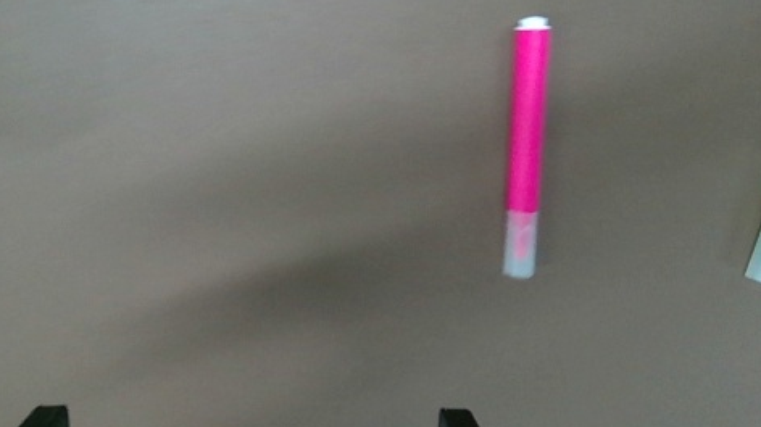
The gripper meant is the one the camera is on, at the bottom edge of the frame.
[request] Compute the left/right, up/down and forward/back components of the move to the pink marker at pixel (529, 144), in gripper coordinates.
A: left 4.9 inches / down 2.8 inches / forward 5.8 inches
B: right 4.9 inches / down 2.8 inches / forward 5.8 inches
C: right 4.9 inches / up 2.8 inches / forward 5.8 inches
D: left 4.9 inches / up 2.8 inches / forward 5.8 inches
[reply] C
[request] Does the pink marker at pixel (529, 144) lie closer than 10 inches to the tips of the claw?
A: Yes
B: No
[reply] A
